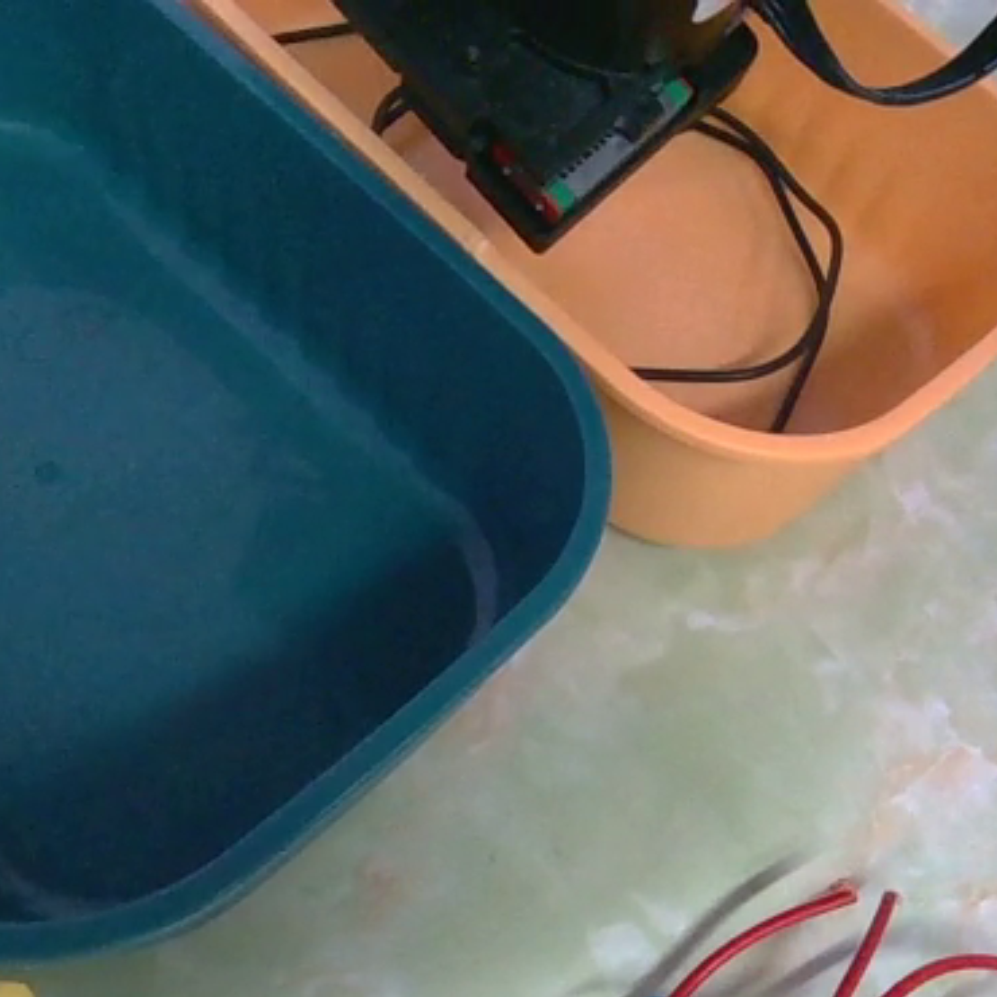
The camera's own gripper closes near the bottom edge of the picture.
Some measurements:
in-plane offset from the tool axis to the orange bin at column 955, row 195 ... Right by 110 millimeters / up by 38 millimeters
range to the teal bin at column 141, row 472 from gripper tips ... 206 millimeters
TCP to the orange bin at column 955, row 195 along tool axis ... 265 millimeters
